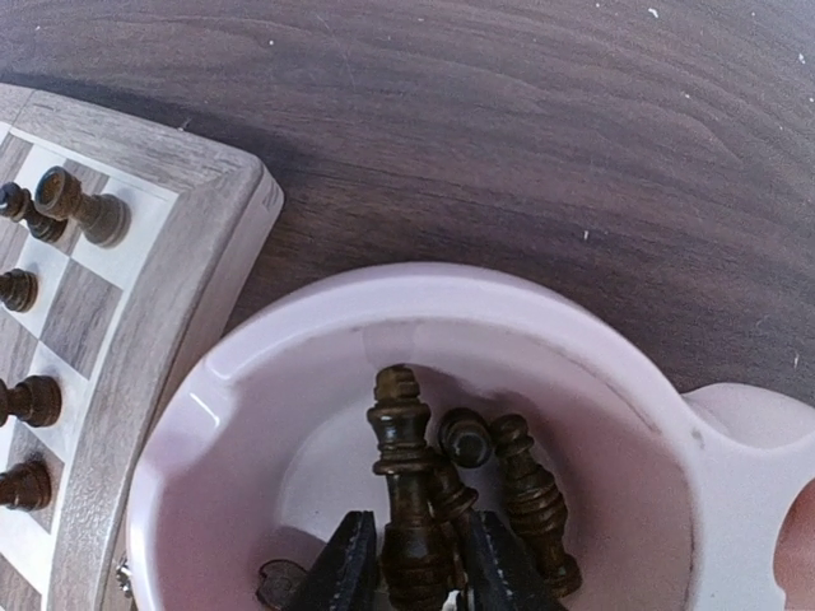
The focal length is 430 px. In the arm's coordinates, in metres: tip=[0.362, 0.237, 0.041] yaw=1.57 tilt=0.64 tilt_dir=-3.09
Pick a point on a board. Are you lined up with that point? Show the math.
Board: at (122, 318)
Going straight down, the gripper lands at: (420, 533)
Gap right in the image: about -0.088 m
Gap up in the image: about 0.053 m
Image right, in the arm's axes = (cos(yaw), sin(yaw)) = (cos(1.57), sin(1.57)) = (0.001, 1.000)
Image up, in the arm's axes = (-sin(yaw), cos(yaw)) = (-1.000, 0.001)
Move = gap right * image right + gap up * image up = -0.088 * (0.001, 1.000) + 0.053 * (-1.000, 0.001) = (-0.053, -0.088) m
Goal = tip + move = (0.362, 0.237) + (-0.053, -0.088) = (0.309, 0.149) m
Length of the move = sqrt((-0.053)^2 + (-0.088)^2) = 0.103 m
Lined up (within 0.02 m)? 0.103 >= 0.02, so no
